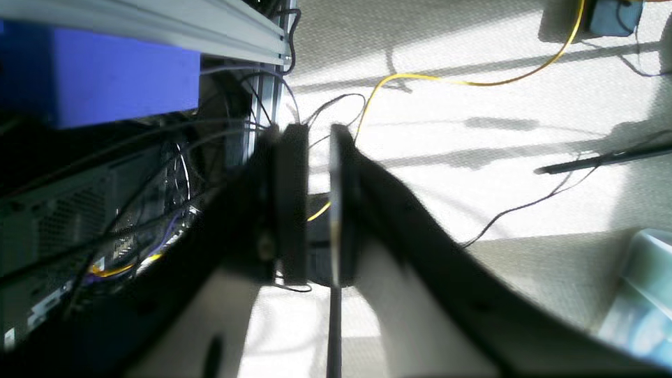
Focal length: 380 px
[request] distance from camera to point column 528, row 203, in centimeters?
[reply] That's 78.9 centimeters.
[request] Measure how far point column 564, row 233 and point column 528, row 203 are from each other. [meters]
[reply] Around 0.102 meters.
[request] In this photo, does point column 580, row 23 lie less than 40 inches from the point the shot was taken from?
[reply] yep
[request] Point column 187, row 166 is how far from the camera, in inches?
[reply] I'd estimate 29.2 inches.
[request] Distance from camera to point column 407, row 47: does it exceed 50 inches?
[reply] nope
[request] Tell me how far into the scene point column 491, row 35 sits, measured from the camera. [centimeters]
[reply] It's 69.7 centimeters away.
